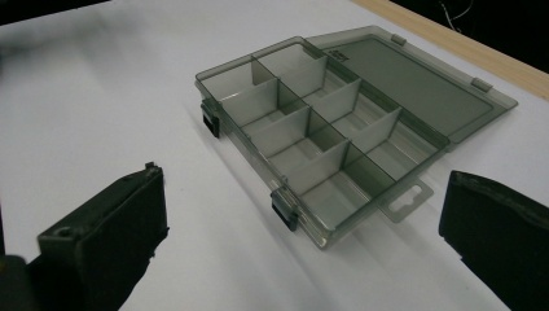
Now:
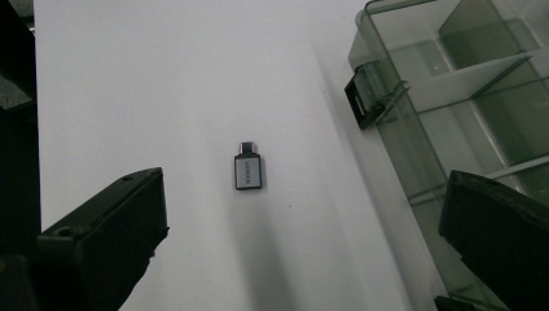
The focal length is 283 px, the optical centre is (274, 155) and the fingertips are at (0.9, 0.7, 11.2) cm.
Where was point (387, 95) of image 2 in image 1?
[215, 111]
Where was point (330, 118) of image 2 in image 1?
[198, 137]
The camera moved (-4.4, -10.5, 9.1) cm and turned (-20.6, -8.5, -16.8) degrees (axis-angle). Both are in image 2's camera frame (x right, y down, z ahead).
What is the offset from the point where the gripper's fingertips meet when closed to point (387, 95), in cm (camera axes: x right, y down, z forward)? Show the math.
Same point in image 1: (215, 111)
Lens distortion: small
Corrected for the turn = (215, 111) rotated by (20.6, 8.5, 16.8) degrees = (286, -13)
Parallax in y = -13 - 95 = -108 px
Pixels from centre = -13 - 155 = -168 px
Depth = (focal length * move down - pixels from centre * move ahead) / parallax = (283 * (-10.5) - (-168) * 9.1) / (-108) = (-2971.5 - (-1528.8)) / (-108) = -1442.7 / (-108) = 13.4 cm
Right of the camera = (x - centre x) * depth / focal length = (387 - 274) * 13.4 / 283 = 5.4 cm
Down from the camera = (y - centre y) * depth / focal length = (95 - 155) * 13.4 / 283 = -2.8 cm
Offset = (right, down, depth) - fingertips = (5.4, -2.8, 13.4) - (0.9, 0.7, 11.2) = (4.5, -3.5, 2.2) cm
Would the fingertips close on that exact spot? no
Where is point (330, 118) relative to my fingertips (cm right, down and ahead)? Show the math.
Same point in image 1: (198, 137)
Lens distortion: small
Corrected for the turn = (198, 137) rotated by (20.6, 8.5, 16.8) degrees = (261, 13)
Parallax in y = 13 - 118 = -105 px
Pixels from centre = 13 - 155 = -142 px
Depth = (focal length * move down - pixels from centre * move ahead) / parallax = (283 * (-10.5) - (-142) * 9.1) / (-105) = (-2971.5 - (-1292.2)) / (-105) = -1679.3 / (-105) = 16.0 cm
Right of the camera = (x - centre x) * depth / focal length = (330 - 274) * 16.0 / 283 = 3.2 cm
Down from the camera = (y - centre y) * depth / focal length = (118 - 155) * 16.0 / 283 = -2.1 cm
Offset = (right, down, depth) - fingertips = (3.2, -2.1, 16.0) - (0.9, 0.7, 11.2) = (2.3, -2.8, 4.8) cm
Would the fingertips close on that exact spot? no
